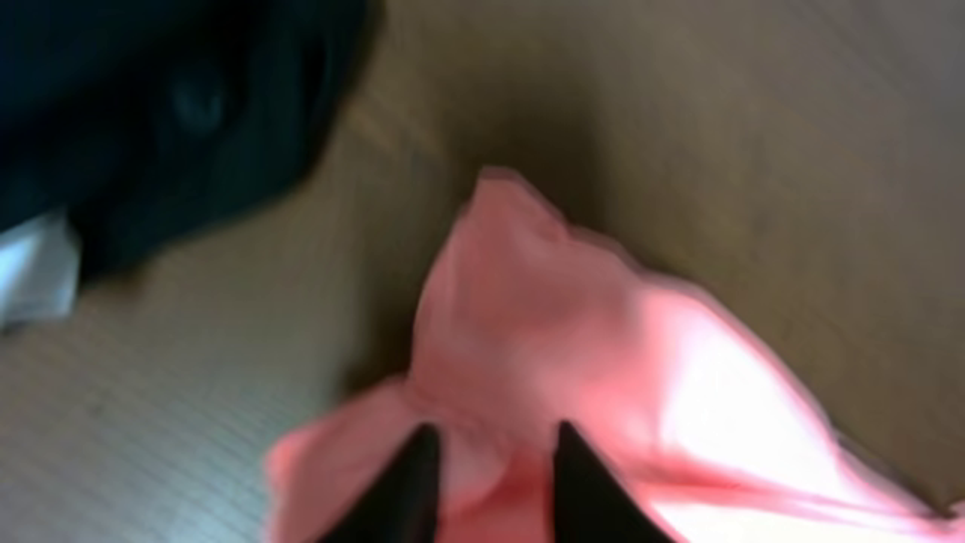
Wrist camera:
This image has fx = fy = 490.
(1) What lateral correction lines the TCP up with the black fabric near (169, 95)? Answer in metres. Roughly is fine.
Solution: 0.08 m to the left.
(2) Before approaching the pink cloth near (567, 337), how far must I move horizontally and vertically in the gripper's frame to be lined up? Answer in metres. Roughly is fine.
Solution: 0.03 m to the right and 0.03 m down.
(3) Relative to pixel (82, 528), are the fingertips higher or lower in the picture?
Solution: Higher.
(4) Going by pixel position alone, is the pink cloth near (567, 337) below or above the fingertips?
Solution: Above.
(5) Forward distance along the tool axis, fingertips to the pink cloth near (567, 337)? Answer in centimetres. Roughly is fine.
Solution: Approx. 8 cm.
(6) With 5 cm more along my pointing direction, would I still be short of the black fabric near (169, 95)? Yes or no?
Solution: Yes.
